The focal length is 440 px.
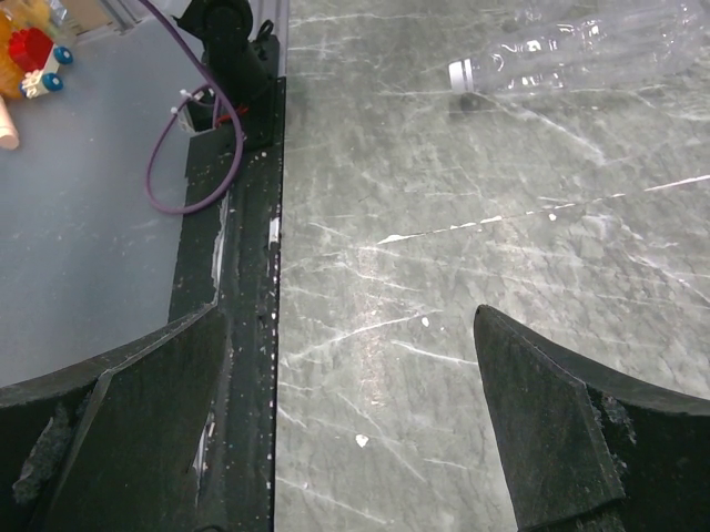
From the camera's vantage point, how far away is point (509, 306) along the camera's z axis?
1.147 feet

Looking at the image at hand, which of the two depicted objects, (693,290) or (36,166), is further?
(36,166)

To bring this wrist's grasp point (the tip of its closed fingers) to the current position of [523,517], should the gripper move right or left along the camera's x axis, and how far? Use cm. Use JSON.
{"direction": "right", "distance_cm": 4.4}

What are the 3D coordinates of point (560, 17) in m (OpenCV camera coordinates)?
(0.218, -0.272, 0.476)

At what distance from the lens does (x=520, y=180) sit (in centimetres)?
39.8

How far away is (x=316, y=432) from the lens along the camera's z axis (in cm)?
34.7

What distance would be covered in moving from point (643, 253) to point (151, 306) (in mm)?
455

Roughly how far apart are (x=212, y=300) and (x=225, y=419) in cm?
11.5

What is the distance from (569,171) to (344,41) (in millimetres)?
339

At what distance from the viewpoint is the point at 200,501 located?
344 millimetres

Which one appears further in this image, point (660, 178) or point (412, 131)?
point (412, 131)

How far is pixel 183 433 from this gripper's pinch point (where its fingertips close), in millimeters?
60

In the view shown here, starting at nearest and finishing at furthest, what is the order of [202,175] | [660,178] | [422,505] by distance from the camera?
[422,505] < [660,178] < [202,175]

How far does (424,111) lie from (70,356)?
0.45 metres

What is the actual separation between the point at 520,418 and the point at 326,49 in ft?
1.84

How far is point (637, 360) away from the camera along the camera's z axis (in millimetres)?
307

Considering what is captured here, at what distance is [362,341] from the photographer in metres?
0.37

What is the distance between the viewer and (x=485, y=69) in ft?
1.39

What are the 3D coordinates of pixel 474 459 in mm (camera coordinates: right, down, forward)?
(79, 139, 308)

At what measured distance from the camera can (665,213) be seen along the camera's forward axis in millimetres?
348

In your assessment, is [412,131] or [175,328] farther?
[412,131]

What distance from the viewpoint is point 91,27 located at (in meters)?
0.76

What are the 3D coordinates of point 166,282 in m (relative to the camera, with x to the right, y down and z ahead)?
(-0.206, 0.019, 0.455)

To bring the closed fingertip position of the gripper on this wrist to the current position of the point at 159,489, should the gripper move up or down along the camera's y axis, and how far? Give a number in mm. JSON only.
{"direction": "down", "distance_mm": 36}

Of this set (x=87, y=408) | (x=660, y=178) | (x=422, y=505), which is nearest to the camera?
(x=87, y=408)

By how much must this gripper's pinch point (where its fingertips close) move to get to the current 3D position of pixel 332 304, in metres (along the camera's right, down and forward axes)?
(-0.023, 0.018, 0.245)

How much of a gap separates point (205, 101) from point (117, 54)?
261mm
